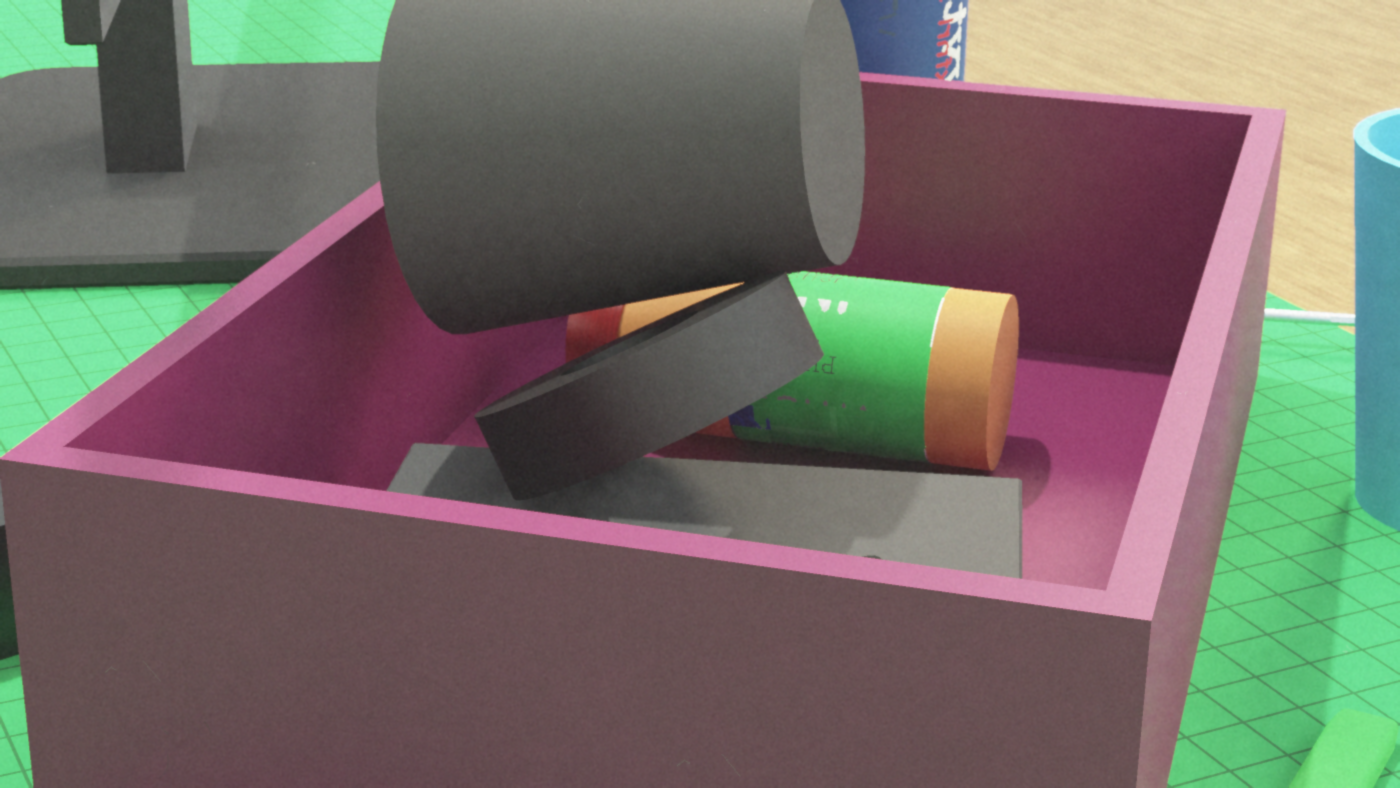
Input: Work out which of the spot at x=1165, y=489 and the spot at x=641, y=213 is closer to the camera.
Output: the spot at x=1165, y=489
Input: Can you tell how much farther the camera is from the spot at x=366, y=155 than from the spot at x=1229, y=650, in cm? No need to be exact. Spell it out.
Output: twenty-nine centimetres
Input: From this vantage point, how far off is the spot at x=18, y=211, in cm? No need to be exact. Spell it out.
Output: seventy-six centimetres
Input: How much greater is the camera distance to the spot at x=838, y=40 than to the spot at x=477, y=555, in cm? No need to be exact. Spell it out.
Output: thirteen centimetres
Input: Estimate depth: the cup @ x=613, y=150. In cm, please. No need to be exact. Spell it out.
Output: fifty-one centimetres
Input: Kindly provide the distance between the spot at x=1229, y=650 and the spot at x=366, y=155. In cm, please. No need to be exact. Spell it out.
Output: thirty-nine centimetres
